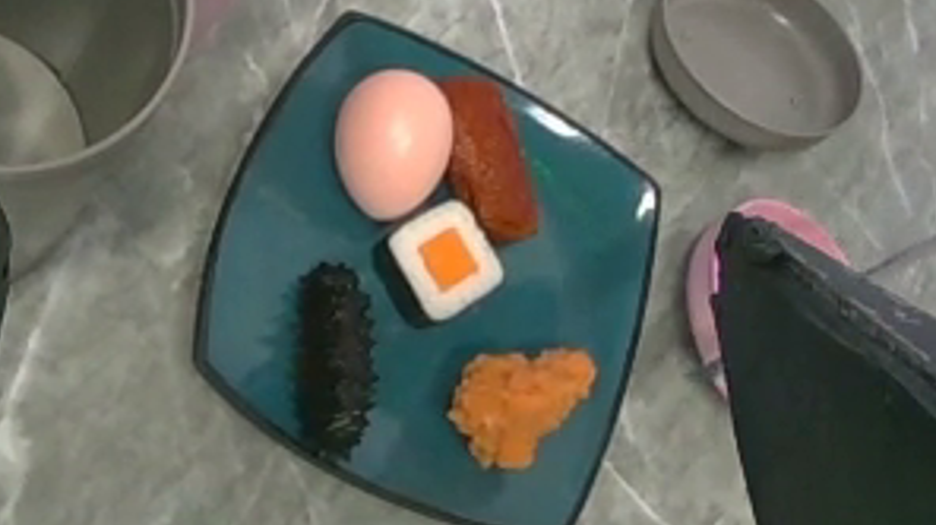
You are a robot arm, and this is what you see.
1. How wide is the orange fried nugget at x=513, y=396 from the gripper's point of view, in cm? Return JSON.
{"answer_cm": 4.4}
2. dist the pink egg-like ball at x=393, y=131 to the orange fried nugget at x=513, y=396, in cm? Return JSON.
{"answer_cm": 11.2}
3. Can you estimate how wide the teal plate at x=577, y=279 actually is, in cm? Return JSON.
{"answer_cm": 18.9}
